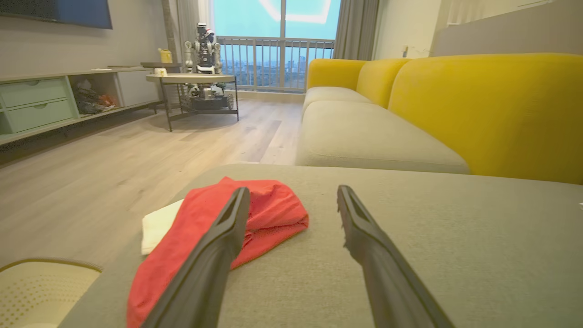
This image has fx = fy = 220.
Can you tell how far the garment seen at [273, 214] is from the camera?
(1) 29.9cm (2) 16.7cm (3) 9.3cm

(1)

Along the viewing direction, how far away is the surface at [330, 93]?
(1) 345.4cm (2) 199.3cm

(2)

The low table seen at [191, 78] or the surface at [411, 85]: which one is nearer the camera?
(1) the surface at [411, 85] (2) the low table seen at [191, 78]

(1)

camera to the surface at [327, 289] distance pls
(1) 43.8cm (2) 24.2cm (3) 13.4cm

(2)

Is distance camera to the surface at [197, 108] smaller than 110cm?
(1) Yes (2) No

(2)

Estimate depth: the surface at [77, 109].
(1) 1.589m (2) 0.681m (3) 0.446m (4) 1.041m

(1)

